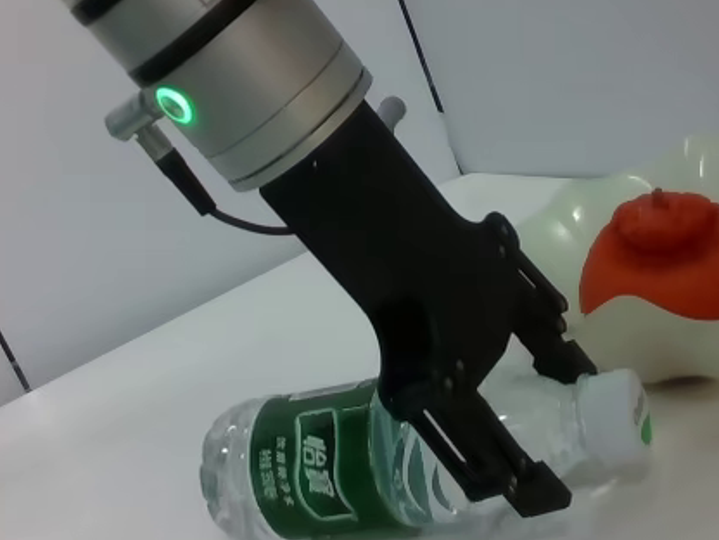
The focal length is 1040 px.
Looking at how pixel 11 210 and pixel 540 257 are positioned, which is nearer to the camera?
pixel 540 257

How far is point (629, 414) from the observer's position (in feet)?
1.19

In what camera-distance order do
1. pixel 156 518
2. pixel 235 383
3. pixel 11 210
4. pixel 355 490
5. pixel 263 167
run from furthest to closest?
pixel 11 210, pixel 235 383, pixel 156 518, pixel 355 490, pixel 263 167

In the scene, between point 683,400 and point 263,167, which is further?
point 683,400

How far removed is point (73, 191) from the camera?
2.652ft

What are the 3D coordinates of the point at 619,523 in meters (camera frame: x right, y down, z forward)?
(0.092, 0.090, 0.370)

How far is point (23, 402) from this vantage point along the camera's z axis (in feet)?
2.55

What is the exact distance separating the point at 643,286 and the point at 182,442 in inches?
11.18

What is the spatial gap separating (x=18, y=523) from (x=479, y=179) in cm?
47.4

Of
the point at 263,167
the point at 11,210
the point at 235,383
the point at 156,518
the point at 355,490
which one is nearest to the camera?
the point at 263,167

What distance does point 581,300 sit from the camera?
1.521ft

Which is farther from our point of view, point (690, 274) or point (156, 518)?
point (156, 518)

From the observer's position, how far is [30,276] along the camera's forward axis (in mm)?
807

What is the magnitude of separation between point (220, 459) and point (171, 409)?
8.92 inches

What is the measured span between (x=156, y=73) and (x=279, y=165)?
43 mm

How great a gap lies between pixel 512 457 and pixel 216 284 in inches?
21.62

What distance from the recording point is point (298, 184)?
31.2 centimetres

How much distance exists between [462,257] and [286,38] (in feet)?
0.28

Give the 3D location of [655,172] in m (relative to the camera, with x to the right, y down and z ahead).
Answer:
(0.162, -0.054, 0.567)

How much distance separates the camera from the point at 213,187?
84.7 centimetres

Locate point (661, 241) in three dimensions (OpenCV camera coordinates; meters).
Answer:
(0.128, -0.012, 0.440)

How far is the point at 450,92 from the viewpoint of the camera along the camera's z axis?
88.4cm

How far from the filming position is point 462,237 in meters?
0.33
